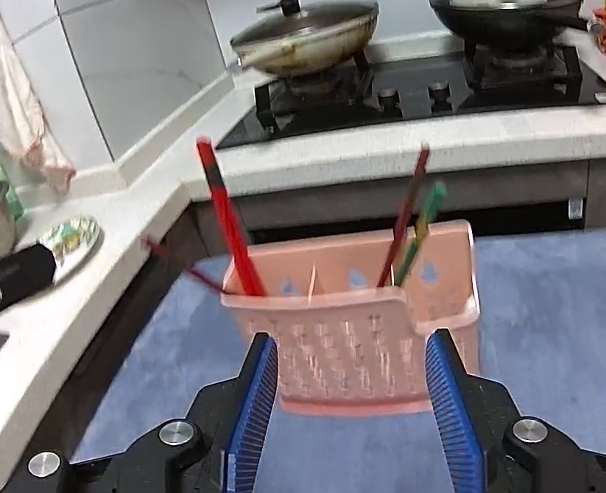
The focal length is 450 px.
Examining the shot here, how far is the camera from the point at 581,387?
32.8cm

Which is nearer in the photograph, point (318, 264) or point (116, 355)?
point (318, 264)

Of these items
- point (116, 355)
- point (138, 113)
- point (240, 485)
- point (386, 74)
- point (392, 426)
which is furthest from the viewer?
point (386, 74)

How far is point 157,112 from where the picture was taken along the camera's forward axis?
93.9 centimetres

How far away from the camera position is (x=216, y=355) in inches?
19.51

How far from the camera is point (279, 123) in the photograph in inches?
34.16

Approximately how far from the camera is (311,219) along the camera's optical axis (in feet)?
2.557

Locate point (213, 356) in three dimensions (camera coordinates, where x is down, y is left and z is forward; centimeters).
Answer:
(12.2, 10.1, 49.4)

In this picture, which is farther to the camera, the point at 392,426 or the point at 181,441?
the point at 392,426

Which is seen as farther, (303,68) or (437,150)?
(303,68)

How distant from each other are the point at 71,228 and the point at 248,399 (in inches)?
28.86

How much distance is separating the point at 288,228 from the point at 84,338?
40.3 centimetres

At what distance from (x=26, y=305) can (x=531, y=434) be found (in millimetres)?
680

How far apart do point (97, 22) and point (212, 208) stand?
43.5 centimetres

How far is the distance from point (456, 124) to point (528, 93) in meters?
0.175

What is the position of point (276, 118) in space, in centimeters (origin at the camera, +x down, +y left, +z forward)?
(-25.7, 5.6, 89.6)

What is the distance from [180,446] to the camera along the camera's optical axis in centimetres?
7.7

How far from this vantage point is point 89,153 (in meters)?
0.807

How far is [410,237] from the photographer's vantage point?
1.103 ft

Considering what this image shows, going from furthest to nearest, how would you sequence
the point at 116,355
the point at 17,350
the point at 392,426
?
the point at 116,355 → the point at 17,350 → the point at 392,426

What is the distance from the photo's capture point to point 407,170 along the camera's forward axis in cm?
66.8

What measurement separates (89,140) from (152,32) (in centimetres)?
31.1

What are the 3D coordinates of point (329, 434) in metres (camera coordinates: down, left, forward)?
(0.165, -0.021, 0.378)
